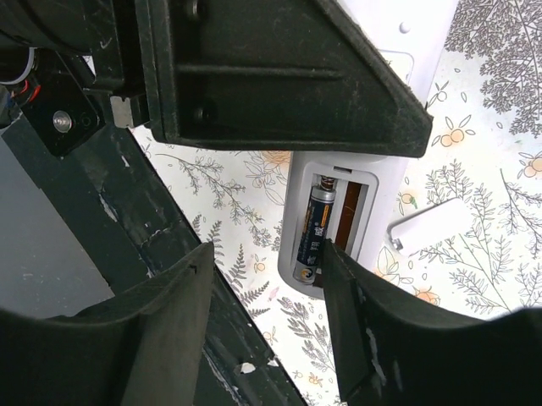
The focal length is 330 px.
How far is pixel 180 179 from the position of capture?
302mm

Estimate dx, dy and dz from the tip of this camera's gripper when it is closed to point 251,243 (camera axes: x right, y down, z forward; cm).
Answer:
(-1.7, 1.4, 15.4)

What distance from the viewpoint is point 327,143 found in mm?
106

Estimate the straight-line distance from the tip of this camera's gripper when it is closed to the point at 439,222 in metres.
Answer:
0.174

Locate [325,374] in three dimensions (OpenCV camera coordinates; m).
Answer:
(0.053, 0.163, 0.322)

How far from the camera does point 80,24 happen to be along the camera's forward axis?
0.351 ft

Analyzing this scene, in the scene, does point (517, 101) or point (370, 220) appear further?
point (517, 101)

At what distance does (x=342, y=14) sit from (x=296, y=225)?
0.260 feet

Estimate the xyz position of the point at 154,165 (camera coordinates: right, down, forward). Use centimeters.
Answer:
(-10.6, -3.8, 30.3)

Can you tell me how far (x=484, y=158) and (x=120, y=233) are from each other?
1.074 ft

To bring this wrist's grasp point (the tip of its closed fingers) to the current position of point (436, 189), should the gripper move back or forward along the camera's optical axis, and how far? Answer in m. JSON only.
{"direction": "forward", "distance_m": 0.109}

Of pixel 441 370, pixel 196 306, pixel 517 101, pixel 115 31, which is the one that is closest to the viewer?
pixel 441 370

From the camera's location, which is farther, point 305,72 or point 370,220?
point 370,220

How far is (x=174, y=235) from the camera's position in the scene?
32.1 cm

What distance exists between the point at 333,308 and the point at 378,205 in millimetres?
42

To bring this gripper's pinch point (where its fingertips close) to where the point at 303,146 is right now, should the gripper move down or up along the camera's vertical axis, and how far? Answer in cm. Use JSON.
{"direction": "up", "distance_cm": 3.8}

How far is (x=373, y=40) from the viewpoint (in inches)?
3.81

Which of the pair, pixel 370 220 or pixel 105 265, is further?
pixel 105 265

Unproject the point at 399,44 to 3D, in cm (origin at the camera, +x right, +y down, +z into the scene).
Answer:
(3.7, -4.7, 9.6)

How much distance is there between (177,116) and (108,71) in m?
0.023

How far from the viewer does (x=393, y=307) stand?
7.8 centimetres

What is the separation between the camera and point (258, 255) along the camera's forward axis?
30.4 cm

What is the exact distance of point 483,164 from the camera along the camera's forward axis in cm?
24.7

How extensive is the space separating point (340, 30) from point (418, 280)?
9.56 inches

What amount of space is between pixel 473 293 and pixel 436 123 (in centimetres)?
14.3

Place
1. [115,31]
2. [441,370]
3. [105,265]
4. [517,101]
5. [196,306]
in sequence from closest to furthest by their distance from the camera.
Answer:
[441,370]
[115,31]
[196,306]
[517,101]
[105,265]

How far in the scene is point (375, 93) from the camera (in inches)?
3.85
